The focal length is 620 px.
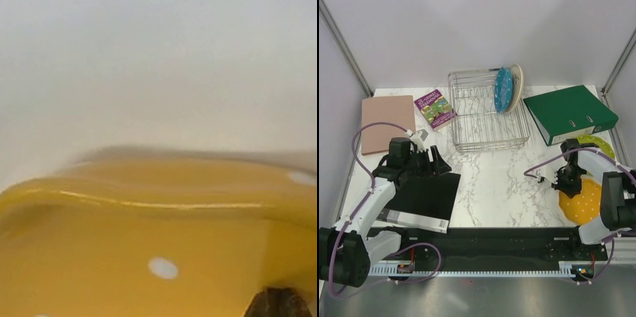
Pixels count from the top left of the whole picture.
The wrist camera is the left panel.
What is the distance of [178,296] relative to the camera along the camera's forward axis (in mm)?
156

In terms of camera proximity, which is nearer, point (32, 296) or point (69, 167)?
point (69, 167)

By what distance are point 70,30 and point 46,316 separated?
0.291 feet

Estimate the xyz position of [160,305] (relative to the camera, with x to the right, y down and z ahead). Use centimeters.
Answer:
(0.1, 3.8, 16.0)

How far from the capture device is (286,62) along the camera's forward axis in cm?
11.5

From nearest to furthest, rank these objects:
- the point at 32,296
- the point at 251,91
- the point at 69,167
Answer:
the point at 251,91, the point at 69,167, the point at 32,296

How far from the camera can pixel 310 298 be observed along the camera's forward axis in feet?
0.462

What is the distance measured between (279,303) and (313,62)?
5.5cm

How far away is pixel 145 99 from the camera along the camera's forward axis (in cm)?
13.1

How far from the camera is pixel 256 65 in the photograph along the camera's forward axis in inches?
4.61

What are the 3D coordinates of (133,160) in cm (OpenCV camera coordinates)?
(-0.5, 0.1, 14.2)

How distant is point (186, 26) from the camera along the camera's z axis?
117mm

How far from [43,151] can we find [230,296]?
5.5 cm

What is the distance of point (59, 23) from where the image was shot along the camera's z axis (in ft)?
0.413

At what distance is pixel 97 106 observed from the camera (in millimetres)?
137

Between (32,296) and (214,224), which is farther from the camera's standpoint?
(32,296)
